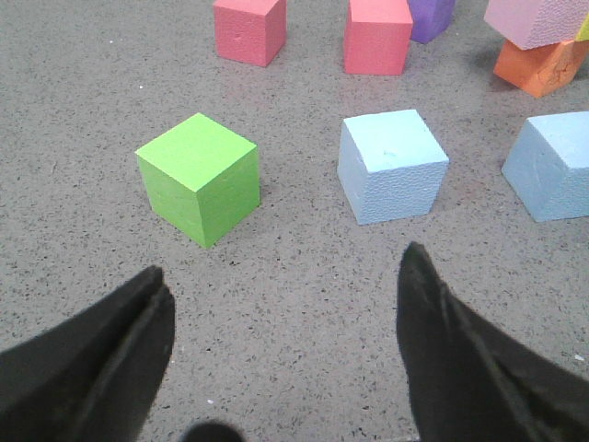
Input: So how far away from us is point [385, 300] in this picture?
A: 31 centimeters B: 14 centimeters
Output: A: 31 centimeters
Input: Who is nearer to the camera, point [223, 33] or point [227, 199]?
A: point [223, 33] B: point [227, 199]
Output: B: point [227, 199]
Input: Depth estimate for point [211, 427], please.
A: 14 centimeters B: 23 centimeters
Output: B: 23 centimeters
Input: How far is point [440, 94] from where the picture was taken?
A: 29 centimeters B: 47 centimeters
Output: B: 47 centimeters
